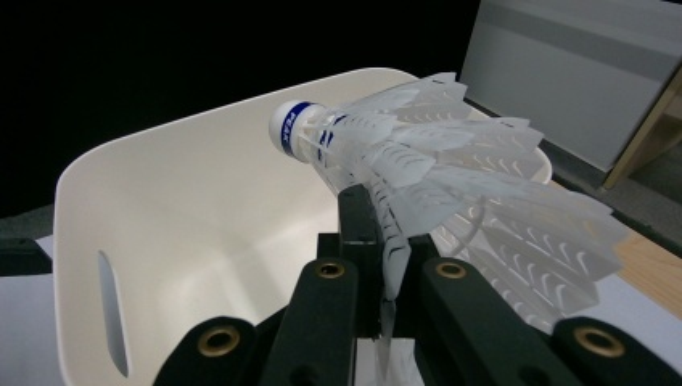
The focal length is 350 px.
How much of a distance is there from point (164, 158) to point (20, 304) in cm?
20.2

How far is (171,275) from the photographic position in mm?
293

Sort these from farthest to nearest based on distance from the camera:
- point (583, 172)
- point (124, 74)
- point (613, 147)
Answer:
point (583, 172) → point (613, 147) → point (124, 74)

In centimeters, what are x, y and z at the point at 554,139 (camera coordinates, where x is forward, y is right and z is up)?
(135.9, 83.6, 20.9)

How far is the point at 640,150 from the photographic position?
1217mm

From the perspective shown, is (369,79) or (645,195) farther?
(645,195)

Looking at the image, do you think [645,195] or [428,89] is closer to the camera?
[428,89]

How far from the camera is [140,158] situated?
23.9 cm

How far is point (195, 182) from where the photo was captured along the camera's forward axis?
0.897 ft

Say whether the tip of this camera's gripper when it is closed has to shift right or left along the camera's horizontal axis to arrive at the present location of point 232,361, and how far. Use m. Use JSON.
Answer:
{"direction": "left", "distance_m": 0.025}

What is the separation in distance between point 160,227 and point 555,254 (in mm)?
264

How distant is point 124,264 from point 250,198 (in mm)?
110

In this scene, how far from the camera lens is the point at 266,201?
32.5cm

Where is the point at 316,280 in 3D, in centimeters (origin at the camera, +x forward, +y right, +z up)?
(6.7, -0.5, -1.7)

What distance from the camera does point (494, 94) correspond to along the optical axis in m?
1.48

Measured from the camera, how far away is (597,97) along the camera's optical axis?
3.862ft

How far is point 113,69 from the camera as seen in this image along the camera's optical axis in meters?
0.89

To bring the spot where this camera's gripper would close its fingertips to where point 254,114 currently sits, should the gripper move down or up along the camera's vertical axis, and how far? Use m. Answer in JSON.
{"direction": "up", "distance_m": 0.066}

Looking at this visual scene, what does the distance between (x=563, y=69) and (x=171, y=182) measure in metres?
1.40

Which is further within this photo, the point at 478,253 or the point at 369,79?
the point at 369,79

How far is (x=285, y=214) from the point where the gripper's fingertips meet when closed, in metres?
0.24

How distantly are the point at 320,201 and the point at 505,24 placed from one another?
1333 mm

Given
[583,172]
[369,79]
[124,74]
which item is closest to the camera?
[369,79]

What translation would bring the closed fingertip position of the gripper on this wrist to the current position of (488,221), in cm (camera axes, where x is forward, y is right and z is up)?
(0.8, 4.2, -0.3)

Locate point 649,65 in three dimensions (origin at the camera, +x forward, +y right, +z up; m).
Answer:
(1.037, 0.921, 0.380)

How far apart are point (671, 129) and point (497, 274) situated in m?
1.66

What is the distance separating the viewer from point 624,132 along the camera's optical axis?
3.810 feet
